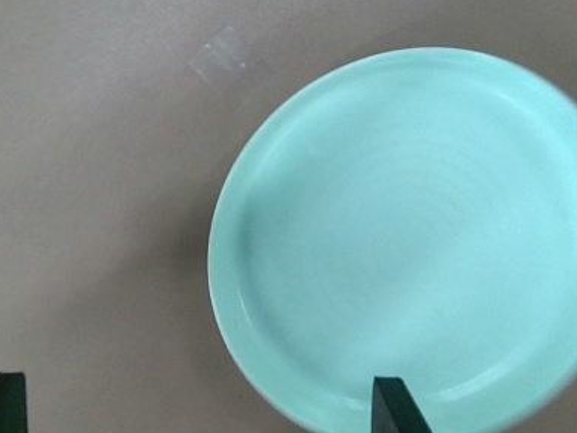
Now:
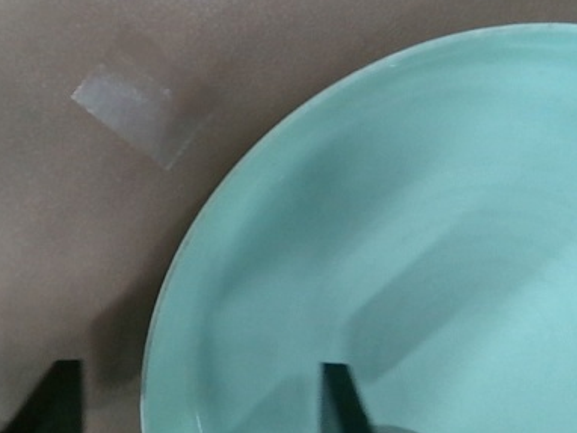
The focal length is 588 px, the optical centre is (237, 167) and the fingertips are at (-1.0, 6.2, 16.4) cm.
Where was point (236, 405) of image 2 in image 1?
[261, 262]
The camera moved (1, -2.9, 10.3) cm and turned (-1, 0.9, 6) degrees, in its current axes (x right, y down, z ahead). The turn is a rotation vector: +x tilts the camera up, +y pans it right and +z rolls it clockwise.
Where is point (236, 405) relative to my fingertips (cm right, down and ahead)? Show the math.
Same point in image 1: (261, 262)
Lens distortion: small
Corrected for the turn = (261, 262) rotated by (1, -0.9, -6) degrees = (261, 249)
Parallax in y = 249 - 405 = -156 px
Pixels from centre = 249 - 167 = 82 px
Depth = (focal length * move down - pixels from centre * move ahead) / parallax = (588 * (-2.9) - 82 * 10.3) / (-156) = (-1705.2 - 844.6) / (-156) = -2549.8 / (-156) = 16.3 cm
Right of the camera = (x - centre x) * depth / focal length = (236 - 237) * 16.3 / 588 = 0.0 cm
Down from the camera = (y - centre y) * depth / focal length = (405 - 167) * 16.3 / 588 = 6.6 cm
Offset = (right, down, depth) - fingertips = (0.0, 6.6, 16.3) - (-1.0, 6.2, 16.4) = (1.0, 0.4, -0.1) cm
Between the fingers? yes
